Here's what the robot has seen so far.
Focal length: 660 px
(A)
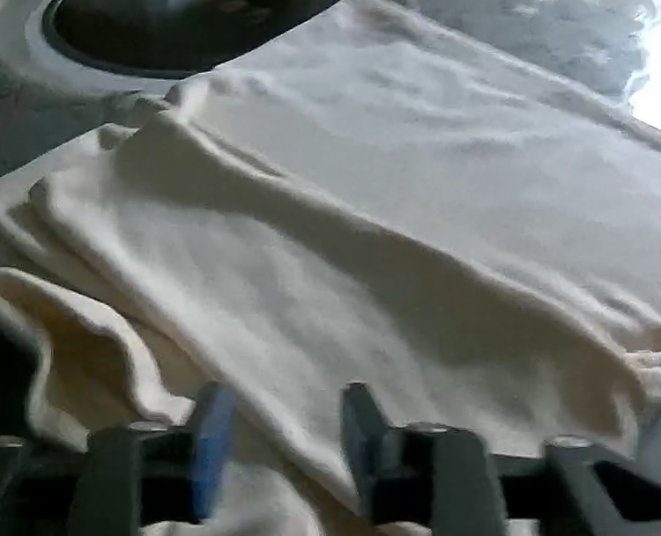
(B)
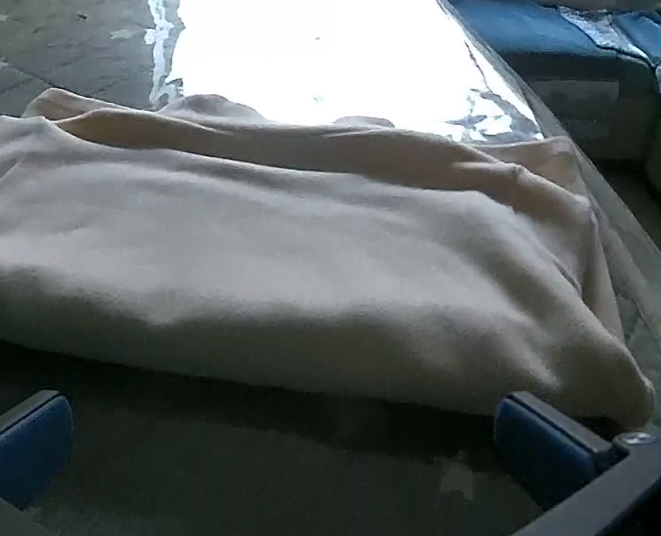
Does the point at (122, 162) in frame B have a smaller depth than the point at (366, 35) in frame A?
yes

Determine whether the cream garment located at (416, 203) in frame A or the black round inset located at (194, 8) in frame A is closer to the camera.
the cream garment

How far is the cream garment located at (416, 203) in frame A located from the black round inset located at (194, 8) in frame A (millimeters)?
around 244 mm

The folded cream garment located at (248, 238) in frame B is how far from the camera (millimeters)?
around 217 mm

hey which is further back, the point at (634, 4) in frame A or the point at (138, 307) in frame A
the point at (634, 4) in frame A

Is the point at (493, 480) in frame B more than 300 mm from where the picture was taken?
no

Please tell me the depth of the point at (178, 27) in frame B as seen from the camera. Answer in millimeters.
around 438 mm

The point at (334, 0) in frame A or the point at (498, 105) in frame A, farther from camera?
the point at (334, 0) in frame A

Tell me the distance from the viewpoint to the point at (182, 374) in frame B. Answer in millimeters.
around 196 mm

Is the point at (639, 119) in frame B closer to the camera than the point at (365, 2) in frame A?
no

